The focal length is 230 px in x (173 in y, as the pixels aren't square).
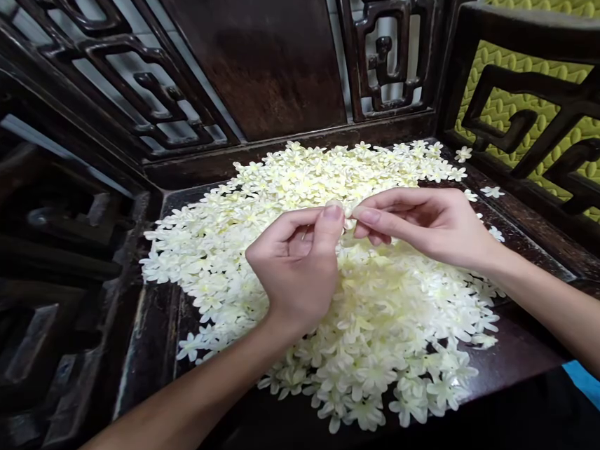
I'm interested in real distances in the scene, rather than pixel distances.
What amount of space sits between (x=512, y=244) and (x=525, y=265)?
0.155m

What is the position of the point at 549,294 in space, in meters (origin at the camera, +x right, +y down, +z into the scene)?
(0.192, 0.072, 0.132)

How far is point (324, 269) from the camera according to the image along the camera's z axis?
0.158 meters

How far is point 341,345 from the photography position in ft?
0.605

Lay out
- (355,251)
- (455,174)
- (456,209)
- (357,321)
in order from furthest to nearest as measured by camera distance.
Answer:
(455,174)
(355,251)
(357,321)
(456,209)

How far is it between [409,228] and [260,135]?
0.353 meters

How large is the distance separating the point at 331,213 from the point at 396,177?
0.239 metres

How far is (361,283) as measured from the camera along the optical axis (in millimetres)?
201

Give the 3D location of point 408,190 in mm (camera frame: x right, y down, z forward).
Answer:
(81, -36, 157)

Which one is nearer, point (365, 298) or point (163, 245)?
point (365, 298)

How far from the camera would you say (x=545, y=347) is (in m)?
0.167

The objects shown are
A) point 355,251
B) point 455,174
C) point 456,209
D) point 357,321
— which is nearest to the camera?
point 456,209

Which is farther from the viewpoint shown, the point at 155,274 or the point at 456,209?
the point at 155,274

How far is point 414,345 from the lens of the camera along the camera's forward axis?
0.639 feet

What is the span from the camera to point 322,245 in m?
0.164

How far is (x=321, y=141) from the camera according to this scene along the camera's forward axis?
419 millimetres

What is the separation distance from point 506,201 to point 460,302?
0.231m

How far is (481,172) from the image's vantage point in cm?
32.9

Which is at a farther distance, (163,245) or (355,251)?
(163,245)

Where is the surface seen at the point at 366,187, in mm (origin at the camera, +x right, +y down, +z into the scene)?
(107, -81, 349)

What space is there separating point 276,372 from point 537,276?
0.265 metres

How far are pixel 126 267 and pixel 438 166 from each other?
50.0cm

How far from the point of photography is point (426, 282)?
0.204 metres
